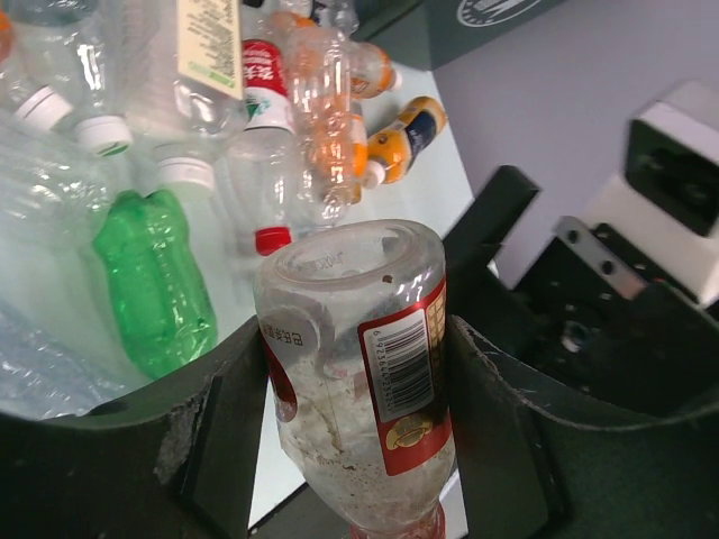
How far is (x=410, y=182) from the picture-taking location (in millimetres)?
651

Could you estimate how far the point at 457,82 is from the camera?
2.734 ft

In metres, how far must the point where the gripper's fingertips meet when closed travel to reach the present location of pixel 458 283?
0.082

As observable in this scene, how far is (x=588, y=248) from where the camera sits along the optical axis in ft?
0.643

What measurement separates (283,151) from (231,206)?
0.224 feet

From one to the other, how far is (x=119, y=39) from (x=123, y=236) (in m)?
0.138

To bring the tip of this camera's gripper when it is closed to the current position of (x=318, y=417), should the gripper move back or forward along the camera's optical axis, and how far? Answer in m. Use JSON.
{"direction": "back", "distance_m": 0.023}

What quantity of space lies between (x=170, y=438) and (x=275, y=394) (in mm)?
66

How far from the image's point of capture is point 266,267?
0.431ft

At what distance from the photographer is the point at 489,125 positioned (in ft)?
2.693

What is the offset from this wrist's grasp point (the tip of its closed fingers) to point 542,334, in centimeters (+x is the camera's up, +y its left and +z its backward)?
(-1.1, -8.7, -6.0)

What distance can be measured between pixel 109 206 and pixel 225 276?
126 mm

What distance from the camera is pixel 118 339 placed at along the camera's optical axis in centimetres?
29.9

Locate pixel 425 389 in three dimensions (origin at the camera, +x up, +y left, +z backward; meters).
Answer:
(-0.034, -0.018, -0.128)

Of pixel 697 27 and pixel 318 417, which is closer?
pixel 318 417

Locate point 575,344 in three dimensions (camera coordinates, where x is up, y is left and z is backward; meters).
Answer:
(-0.033, -0.098, -0.200)

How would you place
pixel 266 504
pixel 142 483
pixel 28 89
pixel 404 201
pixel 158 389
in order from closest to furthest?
1. pixel 142 483
2. pixel 158 389
3. pixel 28 89
4. pixel 266 504
5. pixel 404 201

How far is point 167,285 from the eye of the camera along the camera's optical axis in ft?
0.951

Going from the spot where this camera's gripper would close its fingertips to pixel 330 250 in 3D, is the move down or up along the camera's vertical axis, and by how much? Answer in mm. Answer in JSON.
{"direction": "up", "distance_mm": 25}

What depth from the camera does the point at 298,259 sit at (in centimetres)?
13.6

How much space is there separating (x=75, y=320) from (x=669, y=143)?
32.8 cm

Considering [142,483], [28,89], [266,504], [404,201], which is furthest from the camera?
[404,201]

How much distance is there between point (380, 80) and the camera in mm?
546

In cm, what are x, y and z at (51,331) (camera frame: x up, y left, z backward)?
(-3.7, 19.5, -27.1)

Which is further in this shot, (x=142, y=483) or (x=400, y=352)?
(x=400, y=352)

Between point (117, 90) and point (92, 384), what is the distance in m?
0.191

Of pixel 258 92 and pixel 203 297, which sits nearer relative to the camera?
pixel 203 297
